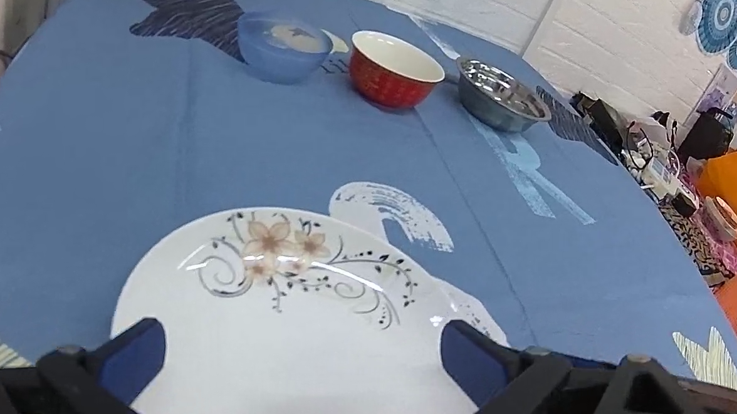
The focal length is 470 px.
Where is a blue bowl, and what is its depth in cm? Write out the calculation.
Location: (284, 51)
Edge pixels: (238, 37), (322, 63)
Apparent size = √((322 - 238)² + (63 - 37)²) = 88 px
Physical size ≈ 8.8 cm
Distance from the camera = focal length · physical size / apparent size = 470 · 8.8 / 88 = 47.0 cm
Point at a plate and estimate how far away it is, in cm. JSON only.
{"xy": [301, 327], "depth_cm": 24.2}
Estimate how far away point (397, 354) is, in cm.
24.7
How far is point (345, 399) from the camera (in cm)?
22.1
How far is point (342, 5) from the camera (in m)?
0.764
